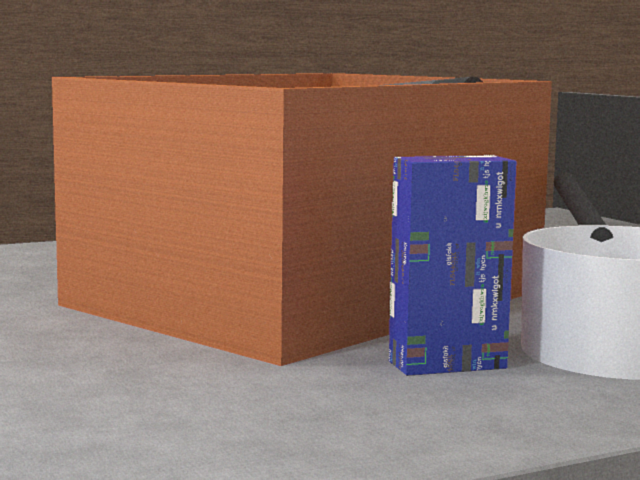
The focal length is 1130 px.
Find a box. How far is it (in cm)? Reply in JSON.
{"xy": [451, 263], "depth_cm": 87.3}
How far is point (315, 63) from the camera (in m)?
4.046
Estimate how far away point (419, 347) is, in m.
0.878
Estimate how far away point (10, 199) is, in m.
3.930
